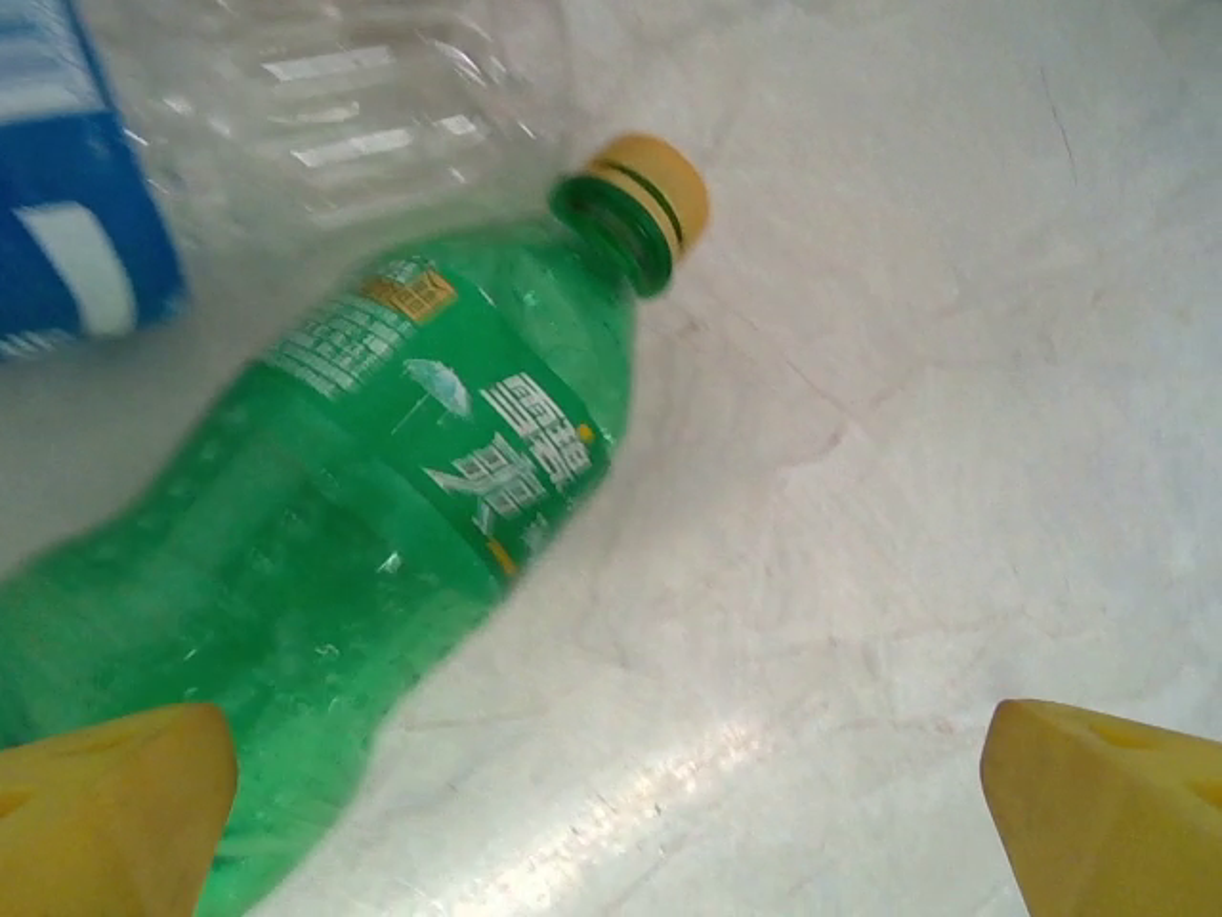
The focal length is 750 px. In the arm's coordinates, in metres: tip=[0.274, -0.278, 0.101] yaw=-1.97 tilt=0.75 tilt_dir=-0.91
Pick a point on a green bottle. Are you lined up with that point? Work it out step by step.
Green bottle: at (401, 554)
Spot straight below the gripper: (451, 681)
Offset right in the picture ≈ -0.022 m
Offset up in the picture ≈ 0.024 m
Picture right, in the arm's axes = (cos(yaw), sin(yaw)) = (cos(-1.97), sin(-1.97)) = (-0.389, -0.921)
Picture up, in the arm's axes = (-sin(yaw), cos(yaw)) = (0.921, -0.389)
Move = offset right × picture right + offset up × picture up = -0.022 × (-0.389, -0.921) + 0.024 × (0.921, -0.389) = (0.031, 0.011) m
Target = tip + move = (0.274, -0.278) + (0.031, 0.011) = (0.305, -0.267) m
Length of the move = √(0.031² + 0.011²) = 0.033 m
Lined up (within 0.02 m)? 0.033 ≥ 0.02, so no
